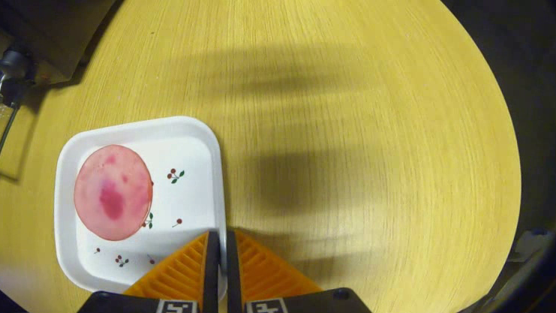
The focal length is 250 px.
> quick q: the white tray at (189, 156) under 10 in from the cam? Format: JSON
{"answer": true}
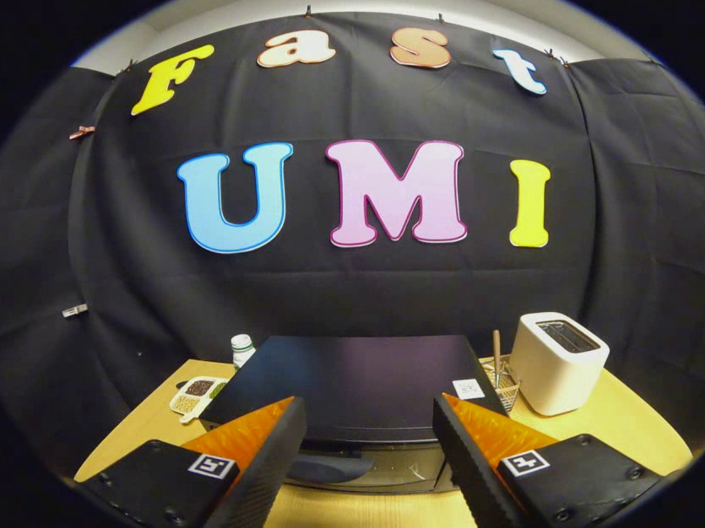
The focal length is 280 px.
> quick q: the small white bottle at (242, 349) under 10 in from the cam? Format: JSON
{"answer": false}
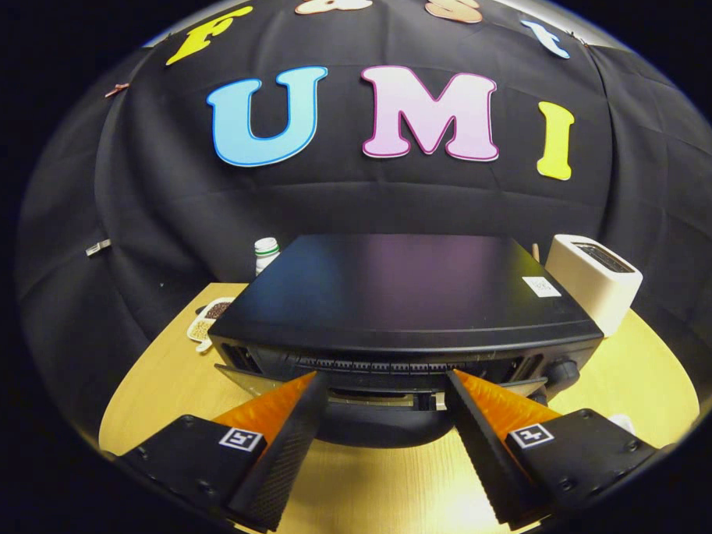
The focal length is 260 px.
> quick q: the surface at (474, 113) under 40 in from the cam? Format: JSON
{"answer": true}
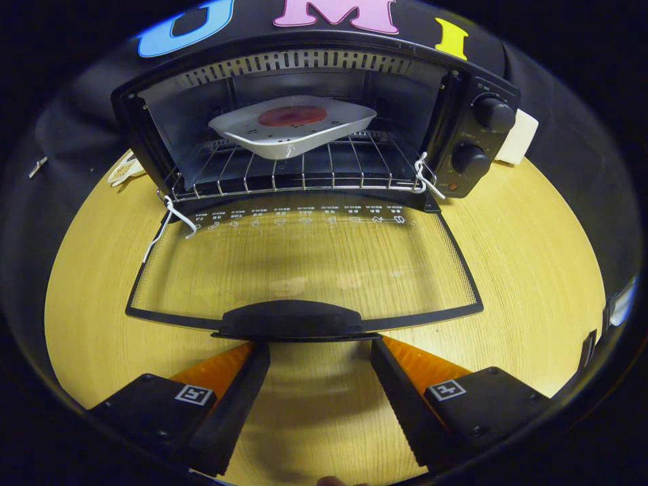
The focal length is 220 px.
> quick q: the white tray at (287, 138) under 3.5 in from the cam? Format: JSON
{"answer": false}
